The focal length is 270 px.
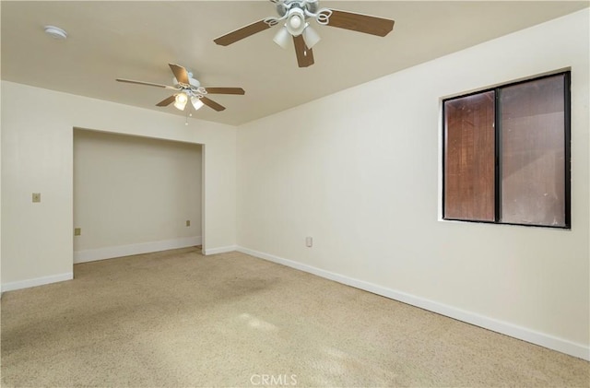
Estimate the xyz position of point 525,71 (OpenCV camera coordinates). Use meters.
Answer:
(1.86, -0.99, 2.16)

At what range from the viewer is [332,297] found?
9.78ft

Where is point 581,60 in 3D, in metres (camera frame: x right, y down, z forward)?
(2.07, -0.97, 1.93)

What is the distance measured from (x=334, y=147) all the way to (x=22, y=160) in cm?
386

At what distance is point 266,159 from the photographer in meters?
4.59

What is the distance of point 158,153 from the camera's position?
5.34 metres

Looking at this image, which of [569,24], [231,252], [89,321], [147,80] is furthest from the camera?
[231,252]

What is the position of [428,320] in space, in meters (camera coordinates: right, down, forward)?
(1.23, 1.16, 2.46)

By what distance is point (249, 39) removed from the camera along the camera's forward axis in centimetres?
223

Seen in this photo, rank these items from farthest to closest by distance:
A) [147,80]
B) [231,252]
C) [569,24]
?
1. [231,252]
2. [147,80]
3. [569,24]

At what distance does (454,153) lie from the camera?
263 cm

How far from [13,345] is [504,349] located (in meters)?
3.72

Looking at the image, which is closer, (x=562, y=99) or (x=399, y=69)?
(x=562, y=99)

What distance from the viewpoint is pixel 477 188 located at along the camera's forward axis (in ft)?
8.16

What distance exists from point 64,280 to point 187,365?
113 inches

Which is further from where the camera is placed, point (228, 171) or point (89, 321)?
point (228, 171)

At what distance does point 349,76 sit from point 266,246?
295cm

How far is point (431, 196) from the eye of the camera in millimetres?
2658

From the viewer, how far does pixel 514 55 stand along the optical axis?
2195mm

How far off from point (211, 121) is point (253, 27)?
11.5 feet

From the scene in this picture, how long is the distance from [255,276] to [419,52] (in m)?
3.24

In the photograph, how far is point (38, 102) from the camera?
132 inches

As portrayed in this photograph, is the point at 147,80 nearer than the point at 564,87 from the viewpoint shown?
No
